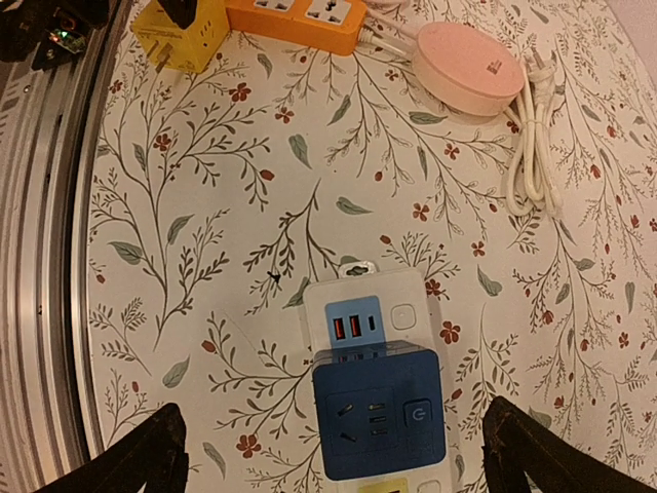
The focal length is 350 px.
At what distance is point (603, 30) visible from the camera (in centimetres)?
33.8

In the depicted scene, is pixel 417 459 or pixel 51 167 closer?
pixel 417 459

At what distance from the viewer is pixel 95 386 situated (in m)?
0.217

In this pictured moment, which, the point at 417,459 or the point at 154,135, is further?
the point at 154,135

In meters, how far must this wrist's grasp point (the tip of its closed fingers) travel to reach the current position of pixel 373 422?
0.060

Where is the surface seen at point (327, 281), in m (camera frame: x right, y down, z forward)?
(-0.001, 0.023, 0.216)

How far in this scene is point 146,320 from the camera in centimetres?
23.1

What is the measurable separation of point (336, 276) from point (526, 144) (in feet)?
0.637

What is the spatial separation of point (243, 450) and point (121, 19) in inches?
17.27

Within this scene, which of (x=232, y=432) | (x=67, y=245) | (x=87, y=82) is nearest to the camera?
(x=232, y=432)

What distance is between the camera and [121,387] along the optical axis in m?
0.219

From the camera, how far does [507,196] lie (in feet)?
0.848

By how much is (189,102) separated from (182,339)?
19.4 centimetres

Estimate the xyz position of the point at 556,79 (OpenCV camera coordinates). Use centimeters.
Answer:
(25.1, -18.3, 30.2)

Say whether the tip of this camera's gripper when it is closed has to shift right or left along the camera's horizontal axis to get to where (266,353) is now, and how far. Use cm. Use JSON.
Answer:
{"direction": "left", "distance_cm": 4.5}

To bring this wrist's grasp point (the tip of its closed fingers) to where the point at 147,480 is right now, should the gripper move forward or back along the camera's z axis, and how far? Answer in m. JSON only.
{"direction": "back", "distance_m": 0.020}

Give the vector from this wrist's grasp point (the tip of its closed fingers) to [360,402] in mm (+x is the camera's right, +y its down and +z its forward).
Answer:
(13, 18, 53)

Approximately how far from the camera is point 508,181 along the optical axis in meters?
0.259

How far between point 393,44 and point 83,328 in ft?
1.209

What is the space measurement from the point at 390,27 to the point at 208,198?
0.238 meters

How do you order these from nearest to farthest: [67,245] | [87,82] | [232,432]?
[232,432] → [67,245] → [87,82]

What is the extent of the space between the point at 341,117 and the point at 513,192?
153 millimetres

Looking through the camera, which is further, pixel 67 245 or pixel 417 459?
pixel 67 245

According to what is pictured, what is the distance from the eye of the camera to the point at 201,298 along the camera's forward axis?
0.778ft

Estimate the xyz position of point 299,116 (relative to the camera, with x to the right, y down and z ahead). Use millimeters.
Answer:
(-25, -103, 269)

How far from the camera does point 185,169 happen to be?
0.255 meters

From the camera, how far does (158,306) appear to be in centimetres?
23.4
